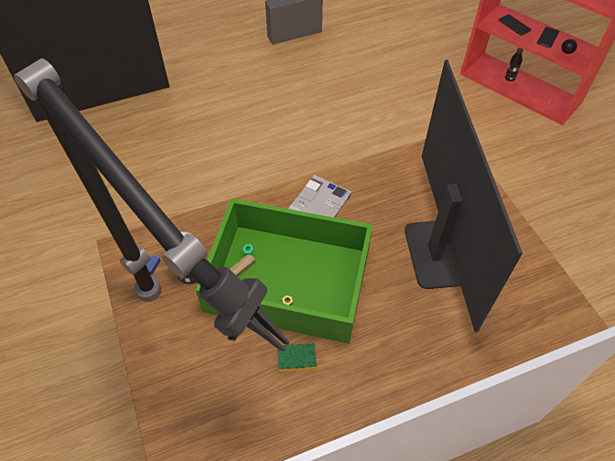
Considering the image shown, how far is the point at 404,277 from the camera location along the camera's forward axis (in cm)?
161.0

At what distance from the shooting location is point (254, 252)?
1651mm

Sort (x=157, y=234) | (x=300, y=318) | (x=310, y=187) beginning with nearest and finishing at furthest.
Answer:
(x=157, y=234) → (x=300, y=318) → (x=310, y=187)

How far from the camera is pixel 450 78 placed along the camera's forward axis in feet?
4.649

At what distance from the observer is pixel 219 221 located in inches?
67.61

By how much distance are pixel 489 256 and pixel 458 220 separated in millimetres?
197

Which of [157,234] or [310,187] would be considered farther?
[310,187]

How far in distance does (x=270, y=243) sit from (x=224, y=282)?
68.6cm

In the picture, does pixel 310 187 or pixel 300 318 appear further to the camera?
pixel 310 187

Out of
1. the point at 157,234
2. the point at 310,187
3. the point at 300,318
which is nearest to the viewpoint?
the point at 157,234

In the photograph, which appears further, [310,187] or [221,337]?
[310,187]

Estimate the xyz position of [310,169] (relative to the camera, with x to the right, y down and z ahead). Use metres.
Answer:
(0.014, -0.284, 2.704)

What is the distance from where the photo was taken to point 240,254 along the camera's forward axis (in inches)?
64.86

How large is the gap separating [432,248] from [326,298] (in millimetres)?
329

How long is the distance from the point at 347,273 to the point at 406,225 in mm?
239

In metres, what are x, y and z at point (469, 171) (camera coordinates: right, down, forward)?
(0.374, -0.137, 1.350)

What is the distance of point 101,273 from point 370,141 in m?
1.377

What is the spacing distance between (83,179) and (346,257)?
2.465 feet

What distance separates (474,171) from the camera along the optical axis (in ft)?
4.316

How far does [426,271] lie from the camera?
1610mm

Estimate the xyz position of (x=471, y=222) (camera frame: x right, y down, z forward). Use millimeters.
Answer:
(384, -18, 1363)

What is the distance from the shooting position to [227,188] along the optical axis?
2638 millimetres

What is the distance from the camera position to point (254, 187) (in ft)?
8.666
